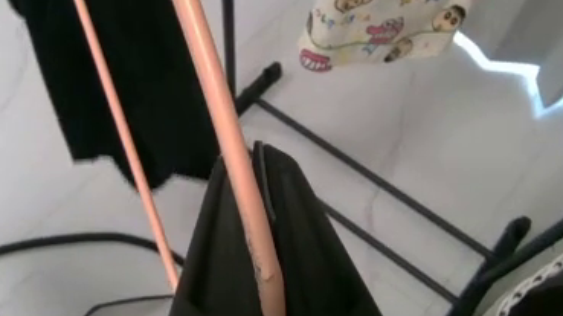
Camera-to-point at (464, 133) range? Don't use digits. one hundred thirty centimetres
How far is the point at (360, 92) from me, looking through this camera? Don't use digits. one hundred thirty-four centimetres
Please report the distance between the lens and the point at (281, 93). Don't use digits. one hundred thirty-two centimetres
